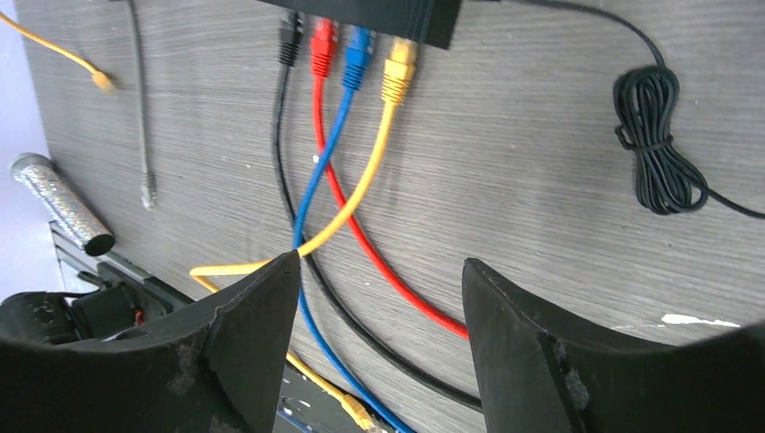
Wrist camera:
To line the gripper up with the red plug, it needs to move 3.3cm to the left.
Measured along the approach axis, the fingertips are short of the red plug by 15.0cm.
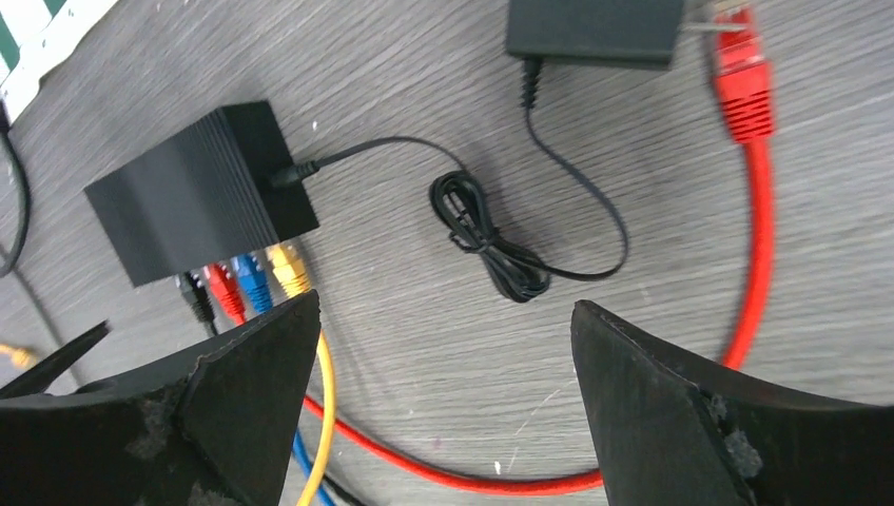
To line the gripper up with the blue plug seen at (x=250, y=273), it needs to move 10.3cm to the left.
Measured along the approach axis, the fingertips are short of the red plug seen at (x=743, y=83) by 3.9cm.
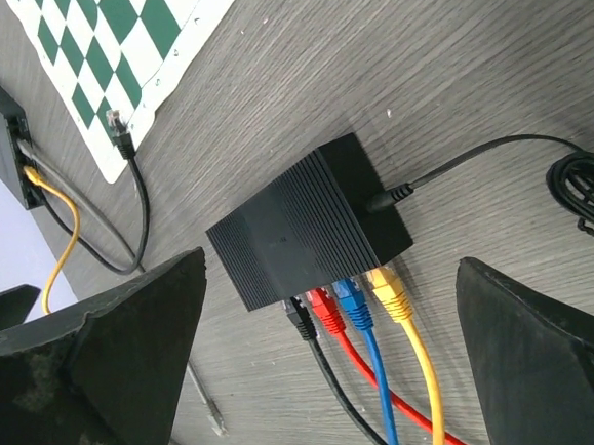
To line the gripper up with the red plug, it needs to move 0.3cm to the left.
Measured along the approach axis, the fingertips are short of the black adapter seen at (x=301, y=239) by 6.4cm.
